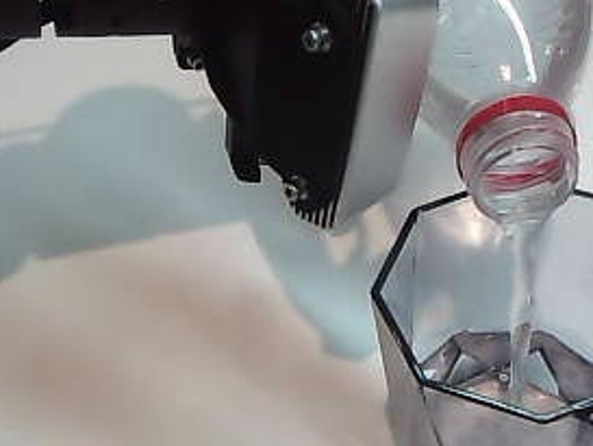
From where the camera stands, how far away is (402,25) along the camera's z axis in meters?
0.231

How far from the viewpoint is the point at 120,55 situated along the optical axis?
501mm

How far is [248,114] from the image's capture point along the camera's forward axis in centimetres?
27.7

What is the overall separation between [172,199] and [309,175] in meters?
0.178

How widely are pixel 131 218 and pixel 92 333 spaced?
0.060 meters

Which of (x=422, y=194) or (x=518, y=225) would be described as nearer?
(x=518, y=225)

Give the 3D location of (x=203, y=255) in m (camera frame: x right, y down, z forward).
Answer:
(-0.039, 0.014, 0.410)

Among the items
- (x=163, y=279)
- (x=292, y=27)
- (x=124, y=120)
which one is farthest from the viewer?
(x=124, y=120)

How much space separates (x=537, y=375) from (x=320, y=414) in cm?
7.9

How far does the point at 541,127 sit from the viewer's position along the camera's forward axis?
0.250 meters

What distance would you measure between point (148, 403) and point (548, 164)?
0.600 ft

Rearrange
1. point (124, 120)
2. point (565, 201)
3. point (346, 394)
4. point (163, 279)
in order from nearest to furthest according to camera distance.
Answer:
1. point (565, 201)
2. point (346, 394)
3. point (163, 279)
4. point (124, 120)

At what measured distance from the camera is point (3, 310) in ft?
1.316

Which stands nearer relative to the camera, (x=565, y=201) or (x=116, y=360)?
(x=565, y=201)

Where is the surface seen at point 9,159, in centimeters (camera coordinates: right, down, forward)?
(-13.0, -2.8, 45.8)

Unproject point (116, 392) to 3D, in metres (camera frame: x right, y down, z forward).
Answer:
(-0.068, 0.064, 0.370)

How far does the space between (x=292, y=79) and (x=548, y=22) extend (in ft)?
0.226

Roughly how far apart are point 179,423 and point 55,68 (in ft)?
0.711

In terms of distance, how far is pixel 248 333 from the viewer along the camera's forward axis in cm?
38.2

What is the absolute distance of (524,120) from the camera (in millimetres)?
250

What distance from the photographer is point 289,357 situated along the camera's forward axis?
373mm

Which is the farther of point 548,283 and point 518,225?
point 548,283

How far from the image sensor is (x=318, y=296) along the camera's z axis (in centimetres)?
39.1
